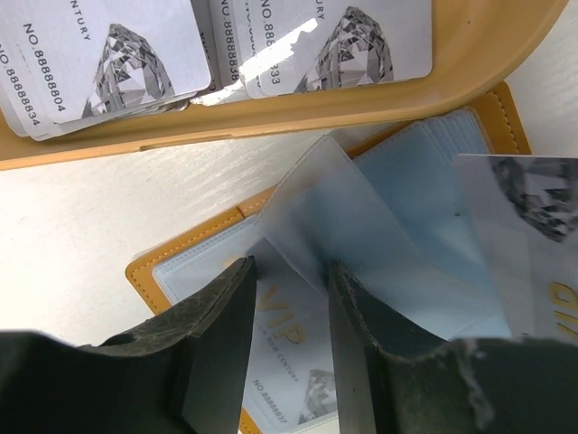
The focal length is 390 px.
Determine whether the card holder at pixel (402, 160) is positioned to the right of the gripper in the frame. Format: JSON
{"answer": true}

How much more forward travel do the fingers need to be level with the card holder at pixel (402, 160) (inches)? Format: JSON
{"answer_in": 0.7}

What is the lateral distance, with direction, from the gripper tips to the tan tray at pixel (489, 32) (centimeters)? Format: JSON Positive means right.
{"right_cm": 5.6}

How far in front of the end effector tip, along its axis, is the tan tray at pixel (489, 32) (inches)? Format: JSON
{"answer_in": 1.2}

